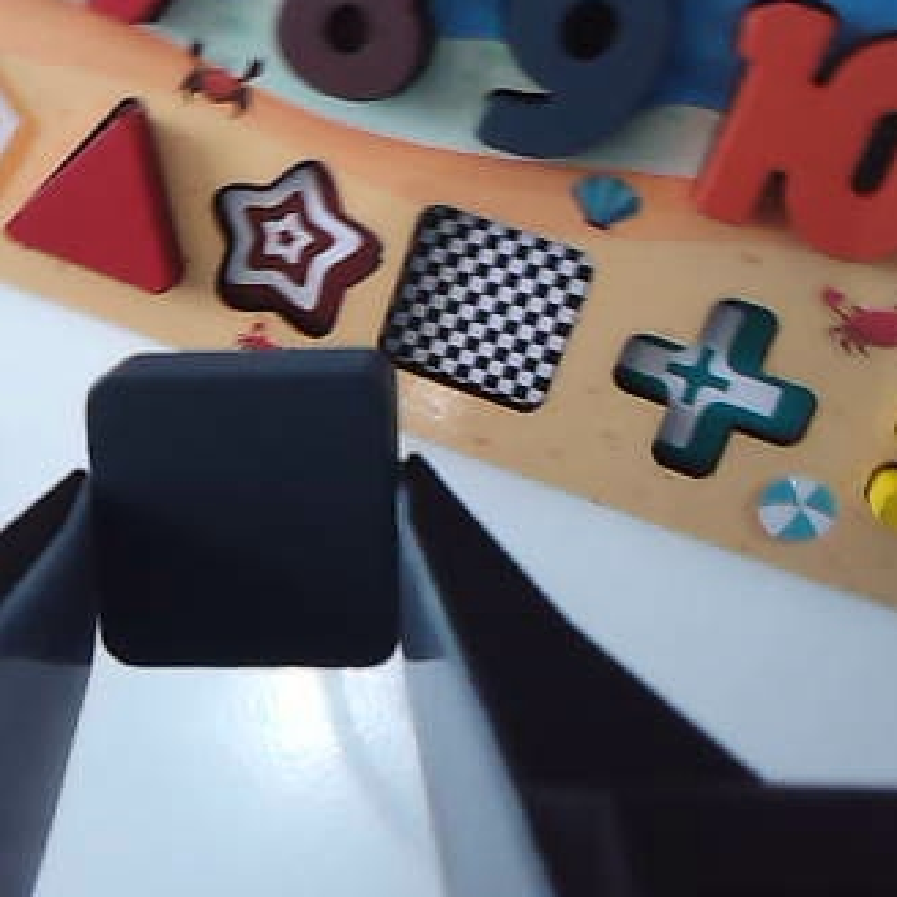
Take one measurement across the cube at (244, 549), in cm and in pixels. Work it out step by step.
Physical size ~ 3.2 cm
Edge pixels: (244, 351), (244, 665)
Size in the image = 665 - 351 = 314 px
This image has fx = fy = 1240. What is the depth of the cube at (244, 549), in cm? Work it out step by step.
Distance = focal length * physical size / size in the image = 1240 * 3.2 / 314 = 12.6 cm
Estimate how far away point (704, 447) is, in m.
0.238
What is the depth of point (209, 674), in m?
0.251
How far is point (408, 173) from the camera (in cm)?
23.2
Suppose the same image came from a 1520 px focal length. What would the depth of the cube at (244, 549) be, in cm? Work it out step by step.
Distance = focal length * physical size / size in the image = 1520 * 3.2 / 314 = 15.5 cm
